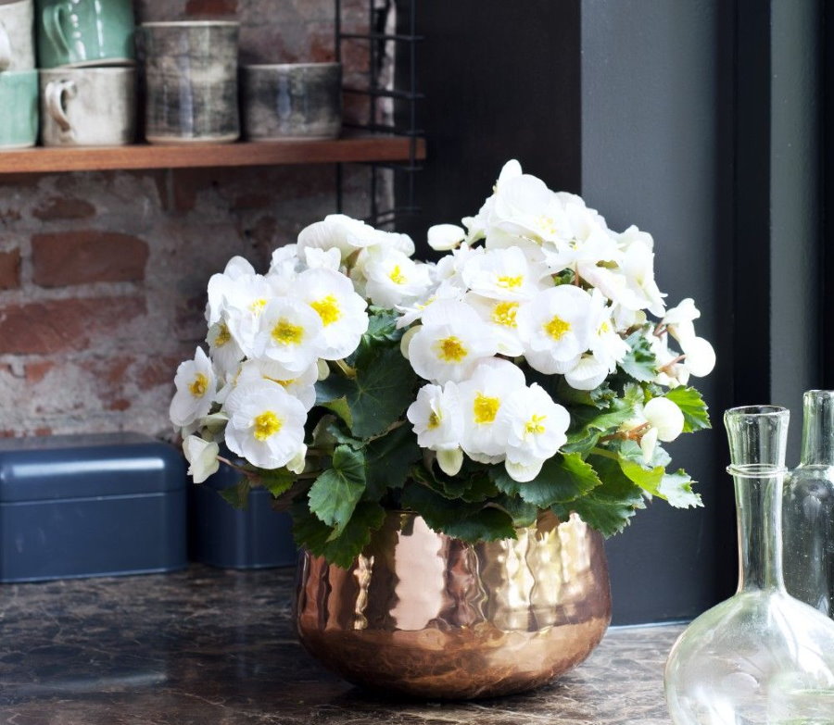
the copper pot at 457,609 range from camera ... 1.57 meters
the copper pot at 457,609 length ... 0.22 meters
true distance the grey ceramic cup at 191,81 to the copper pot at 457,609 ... 0.63 meters
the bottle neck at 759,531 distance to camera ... 1.46 meters
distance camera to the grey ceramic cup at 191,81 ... 1.98 meters
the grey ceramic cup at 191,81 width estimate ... 0.08 meters
